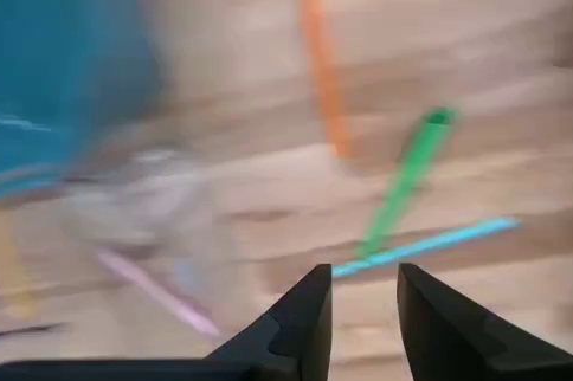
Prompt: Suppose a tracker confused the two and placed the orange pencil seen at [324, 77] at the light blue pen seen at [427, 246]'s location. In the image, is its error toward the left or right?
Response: right

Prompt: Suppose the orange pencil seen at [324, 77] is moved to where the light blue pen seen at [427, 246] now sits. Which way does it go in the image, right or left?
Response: right

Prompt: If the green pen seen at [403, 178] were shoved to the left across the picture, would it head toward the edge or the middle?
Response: the middle

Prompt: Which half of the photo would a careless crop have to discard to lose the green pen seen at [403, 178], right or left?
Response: right

